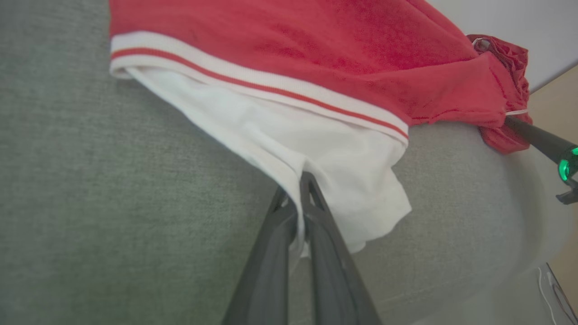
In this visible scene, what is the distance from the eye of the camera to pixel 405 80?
15.5 cm

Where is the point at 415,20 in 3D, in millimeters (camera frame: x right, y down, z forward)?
(104, -126, 174)

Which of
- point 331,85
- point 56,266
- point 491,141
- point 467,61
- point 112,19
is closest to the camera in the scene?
point 56,266

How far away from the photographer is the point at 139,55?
0.096 metres

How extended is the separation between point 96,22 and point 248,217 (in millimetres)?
113

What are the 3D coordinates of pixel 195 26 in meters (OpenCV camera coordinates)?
(-0.049, -0.076, 0.111)

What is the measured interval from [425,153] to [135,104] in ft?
0.633

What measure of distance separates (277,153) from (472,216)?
0.179m

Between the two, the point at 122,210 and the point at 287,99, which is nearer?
the point at 122,210

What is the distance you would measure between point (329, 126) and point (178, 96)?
3.19 inches

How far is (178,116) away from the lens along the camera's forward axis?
0.331ft

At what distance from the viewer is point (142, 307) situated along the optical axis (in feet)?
0.259

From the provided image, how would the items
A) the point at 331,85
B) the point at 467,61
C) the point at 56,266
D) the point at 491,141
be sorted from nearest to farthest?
the point at 56,266 < the point at 331,85 < the point at 467,61 < the point at 491,141

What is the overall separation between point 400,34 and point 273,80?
128 mm

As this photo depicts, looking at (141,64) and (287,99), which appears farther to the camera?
(287,99)

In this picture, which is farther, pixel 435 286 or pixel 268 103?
pixel 435 286

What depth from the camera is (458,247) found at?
164 mm

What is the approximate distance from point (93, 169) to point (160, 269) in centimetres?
4.6

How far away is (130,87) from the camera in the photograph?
0.093 m

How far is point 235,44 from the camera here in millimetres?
119

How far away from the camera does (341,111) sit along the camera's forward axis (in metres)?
0.135

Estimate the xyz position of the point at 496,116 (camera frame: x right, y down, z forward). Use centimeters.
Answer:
(21.6, -5.9, 21.8)

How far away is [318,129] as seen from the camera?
0.409 feet
